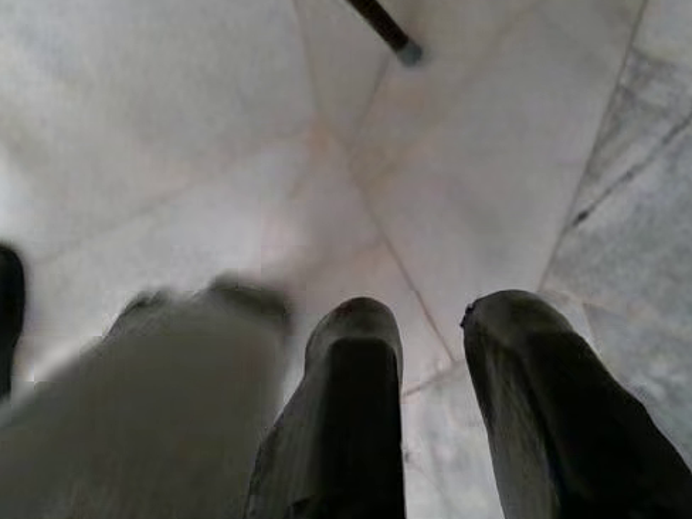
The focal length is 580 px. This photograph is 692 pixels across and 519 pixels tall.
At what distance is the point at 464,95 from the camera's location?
0.64 meters

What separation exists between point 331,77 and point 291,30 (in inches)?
2.52

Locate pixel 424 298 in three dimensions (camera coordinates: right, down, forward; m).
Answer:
(0.090, 0.044, 0.653)

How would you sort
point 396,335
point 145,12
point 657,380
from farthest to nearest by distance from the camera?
point 657,380 > point 145,12 > point 396,335

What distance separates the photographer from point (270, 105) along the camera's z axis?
2.065 ft

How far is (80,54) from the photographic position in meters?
0.62

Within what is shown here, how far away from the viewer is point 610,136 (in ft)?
2.16

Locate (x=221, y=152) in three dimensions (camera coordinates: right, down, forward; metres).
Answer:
(-0.136, -0.117, 0.631)

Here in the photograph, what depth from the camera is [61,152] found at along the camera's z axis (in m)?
0.62

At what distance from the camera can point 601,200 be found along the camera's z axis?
2.173 feet

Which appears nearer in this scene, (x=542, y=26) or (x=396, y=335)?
(x=396, y=335)

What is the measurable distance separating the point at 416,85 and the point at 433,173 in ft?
0.32

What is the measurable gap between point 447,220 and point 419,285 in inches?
3.17

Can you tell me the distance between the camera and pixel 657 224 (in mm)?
669

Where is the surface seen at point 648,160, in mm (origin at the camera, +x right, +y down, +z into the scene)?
(353, -115, 664)

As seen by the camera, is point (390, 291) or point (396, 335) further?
point (390, 291)

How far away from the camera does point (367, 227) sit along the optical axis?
64.5cm

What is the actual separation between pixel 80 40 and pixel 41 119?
0.09 m

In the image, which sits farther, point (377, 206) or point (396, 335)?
point (377, 206)

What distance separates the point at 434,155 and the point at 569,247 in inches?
7.51

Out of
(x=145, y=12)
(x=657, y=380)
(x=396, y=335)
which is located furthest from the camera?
(x=657, y=380)

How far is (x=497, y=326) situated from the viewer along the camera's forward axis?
84mm

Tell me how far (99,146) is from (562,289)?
0.54 metres
